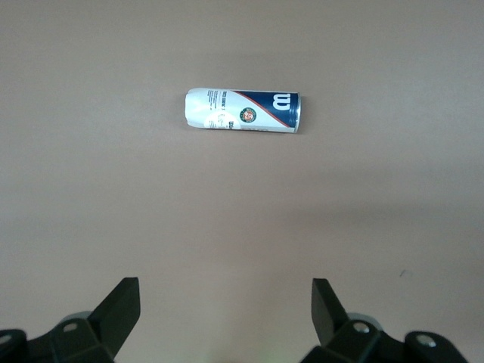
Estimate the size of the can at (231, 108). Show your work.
Physical span ≈ 20.7 cm
Opposite edges: (185, 106), (299, 113)
Apparent span = sqrt((299 - 185)^2 + (113 - 106)^2) = 114 px
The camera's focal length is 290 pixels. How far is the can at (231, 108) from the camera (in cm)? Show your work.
Distance from the camera = focal length * physical span / apparent span = 290 * 20.7 / 114 = 52.7 cm
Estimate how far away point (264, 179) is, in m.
0.62
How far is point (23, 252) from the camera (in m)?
0.66
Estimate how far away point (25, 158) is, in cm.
62.5
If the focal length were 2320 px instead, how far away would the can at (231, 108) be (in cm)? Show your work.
Distance from the camera = focal length * physical span / apparent span = 2320 * 20.7 / 114 = 421.3 cm
